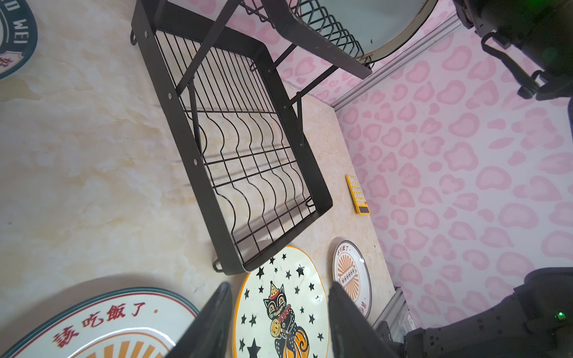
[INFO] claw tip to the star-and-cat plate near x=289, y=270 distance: 31.6 centimeters
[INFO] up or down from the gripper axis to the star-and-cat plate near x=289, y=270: down
